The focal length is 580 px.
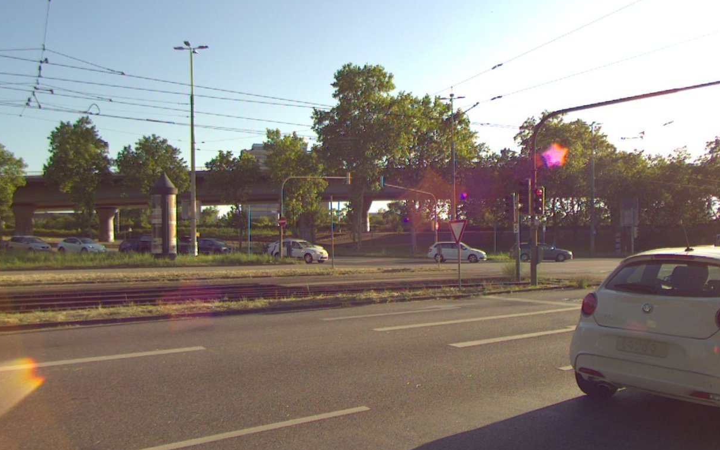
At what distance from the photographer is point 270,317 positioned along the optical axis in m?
10.6

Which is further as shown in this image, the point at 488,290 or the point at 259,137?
the point at 259,137

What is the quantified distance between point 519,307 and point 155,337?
7.43 m

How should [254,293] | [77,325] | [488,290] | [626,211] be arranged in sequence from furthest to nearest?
[626,211]
[488,290]
[254,293]
[77,325]

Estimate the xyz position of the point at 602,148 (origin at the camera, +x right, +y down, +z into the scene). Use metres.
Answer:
(31.62, -9.56, 77.62)

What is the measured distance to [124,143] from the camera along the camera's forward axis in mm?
76870

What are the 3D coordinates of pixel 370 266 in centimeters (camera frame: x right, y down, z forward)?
(47, 191, 2805)

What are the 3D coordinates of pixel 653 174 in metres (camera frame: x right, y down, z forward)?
(38.91, -6.42, 78.88)

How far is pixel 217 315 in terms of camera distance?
36.0 feet

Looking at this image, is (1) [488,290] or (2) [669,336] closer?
(2) [669,336]

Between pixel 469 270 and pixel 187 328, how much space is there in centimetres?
1866

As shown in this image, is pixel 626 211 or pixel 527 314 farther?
pixel 626 211

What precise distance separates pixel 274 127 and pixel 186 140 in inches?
728

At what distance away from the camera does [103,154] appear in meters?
74.7

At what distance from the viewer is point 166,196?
34.8m

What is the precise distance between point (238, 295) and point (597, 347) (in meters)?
10.6

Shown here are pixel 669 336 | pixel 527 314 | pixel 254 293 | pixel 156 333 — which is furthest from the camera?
pixel 254 293

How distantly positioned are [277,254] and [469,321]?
89.6 ft

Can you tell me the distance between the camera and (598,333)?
5157 millimetres

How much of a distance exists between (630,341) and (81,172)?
77608 millimetres

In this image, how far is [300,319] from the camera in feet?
34.1

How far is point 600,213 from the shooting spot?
74977mm

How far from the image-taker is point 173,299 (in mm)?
12607
